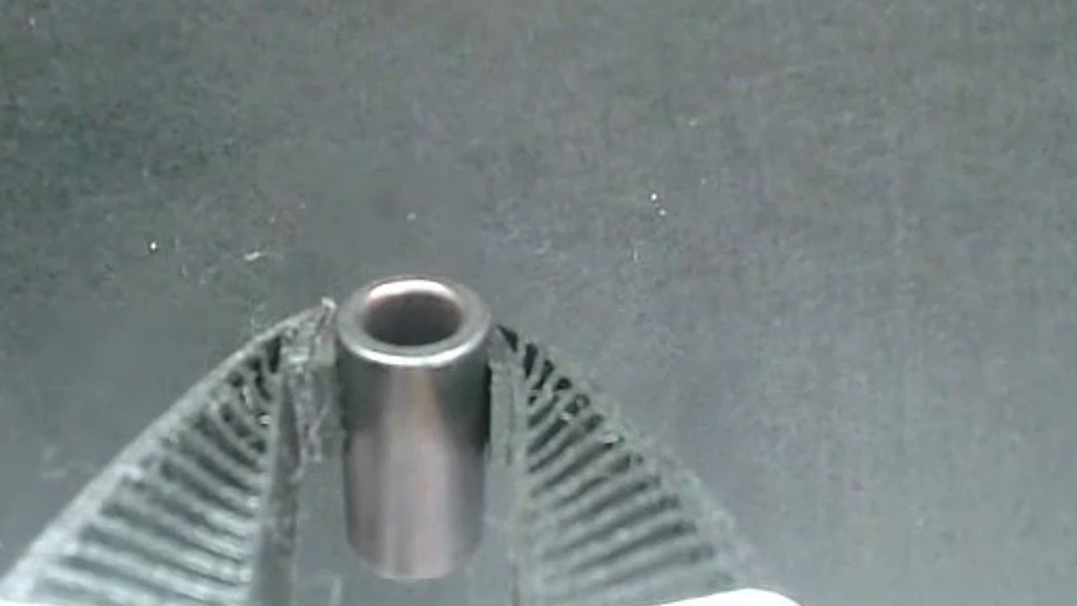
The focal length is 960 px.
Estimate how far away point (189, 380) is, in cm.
22.1
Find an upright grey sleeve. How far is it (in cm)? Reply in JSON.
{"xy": [412, 439], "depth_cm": 12.0}
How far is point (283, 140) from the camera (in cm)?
22.3
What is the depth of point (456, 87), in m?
0.226
